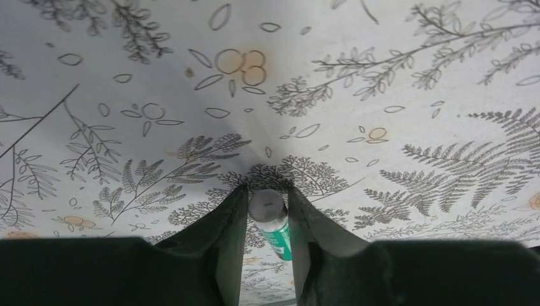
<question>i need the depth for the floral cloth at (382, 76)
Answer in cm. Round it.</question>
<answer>10 centimeters</answer>
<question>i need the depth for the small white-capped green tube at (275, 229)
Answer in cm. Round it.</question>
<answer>15 centimeters</answer>
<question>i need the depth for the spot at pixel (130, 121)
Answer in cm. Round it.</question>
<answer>11 centimeters</answer>
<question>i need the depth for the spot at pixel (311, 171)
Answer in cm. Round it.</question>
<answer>14 centimeters</answer>
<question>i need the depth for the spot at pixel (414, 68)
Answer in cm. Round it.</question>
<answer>10 centimeters</answer>
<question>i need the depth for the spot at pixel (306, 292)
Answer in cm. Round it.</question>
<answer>7 centimeters</answer>
